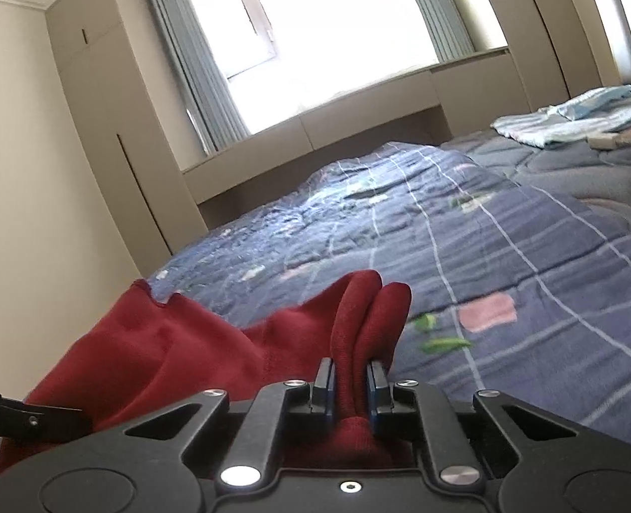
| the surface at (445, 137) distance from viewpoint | 1.74 metres |
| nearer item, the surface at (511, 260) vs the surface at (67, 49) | the surface at (511, 260) |
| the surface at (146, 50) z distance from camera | 1.85 metres |
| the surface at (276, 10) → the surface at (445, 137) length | 1.49 metres |
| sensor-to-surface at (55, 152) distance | 1.64 metres |
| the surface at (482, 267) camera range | 0.28 metres |
